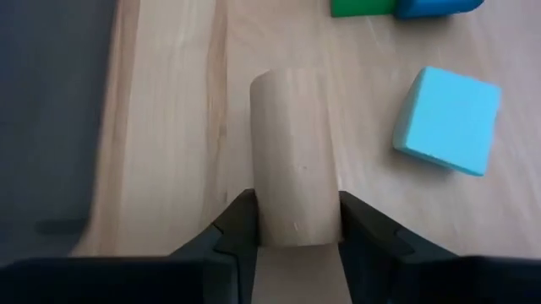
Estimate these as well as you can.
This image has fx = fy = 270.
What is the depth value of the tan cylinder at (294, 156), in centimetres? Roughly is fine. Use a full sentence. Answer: The distance between the lens and the tan cylinder at (294, 156) is 9cm.
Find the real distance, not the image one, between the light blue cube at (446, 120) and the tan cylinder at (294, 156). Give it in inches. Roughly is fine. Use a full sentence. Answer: The vector from the light blue cube at (446, 120) to the tan cylinder at (294, 156) has a length of 2in.
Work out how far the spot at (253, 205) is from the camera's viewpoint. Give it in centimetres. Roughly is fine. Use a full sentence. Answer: The camera sees the spot at (253, 205) at a depth of 9cm.
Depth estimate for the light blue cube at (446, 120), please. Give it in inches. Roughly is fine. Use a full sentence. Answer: The light blue cube at (446, 120) lies at roughly 4in from the camera.
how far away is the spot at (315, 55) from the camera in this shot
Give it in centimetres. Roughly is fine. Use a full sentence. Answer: The distance from the camera to the spot at (315, 55) is 13cm.
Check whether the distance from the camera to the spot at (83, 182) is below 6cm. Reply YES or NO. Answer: NO
